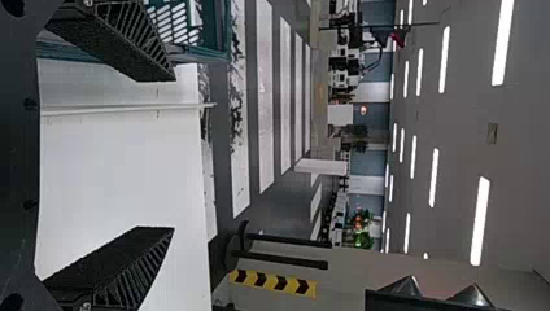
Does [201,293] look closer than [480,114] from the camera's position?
Yes

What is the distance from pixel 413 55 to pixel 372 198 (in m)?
7.435

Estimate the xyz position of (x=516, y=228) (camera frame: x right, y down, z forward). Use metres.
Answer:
(2.455, 0.759, 2.830)

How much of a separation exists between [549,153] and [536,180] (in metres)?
0.294

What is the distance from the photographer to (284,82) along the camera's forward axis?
4173 mm

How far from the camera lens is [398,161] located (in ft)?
34.897

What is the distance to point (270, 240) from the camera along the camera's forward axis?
9.381ft

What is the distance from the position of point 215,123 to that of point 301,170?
310.1 cm

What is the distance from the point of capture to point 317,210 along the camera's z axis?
8213mm

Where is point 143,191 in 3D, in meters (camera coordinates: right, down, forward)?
(-0.226, 0.064, 0.481)

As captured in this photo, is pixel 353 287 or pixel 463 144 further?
pixel 463 144

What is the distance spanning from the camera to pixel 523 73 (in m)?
2.868

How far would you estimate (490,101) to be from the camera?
3.532 meters

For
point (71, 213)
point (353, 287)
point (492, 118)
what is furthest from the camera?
point (492, 118)

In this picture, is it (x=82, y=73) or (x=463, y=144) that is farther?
(x=463, y=144)

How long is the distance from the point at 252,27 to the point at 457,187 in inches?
160.51

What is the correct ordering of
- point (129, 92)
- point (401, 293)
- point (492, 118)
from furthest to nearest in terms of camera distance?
1. point (492, 118)
2. point (401, 293)
3. point (129, 92)

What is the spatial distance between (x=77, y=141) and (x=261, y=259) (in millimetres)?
2292

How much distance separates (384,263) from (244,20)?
8.957 feet

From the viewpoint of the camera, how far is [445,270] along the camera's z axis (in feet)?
8.553

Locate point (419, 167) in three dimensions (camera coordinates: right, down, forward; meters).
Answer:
(3.775, 0.357, 7.320)

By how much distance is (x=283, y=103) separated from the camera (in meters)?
4.168

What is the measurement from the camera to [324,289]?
2.388 meters
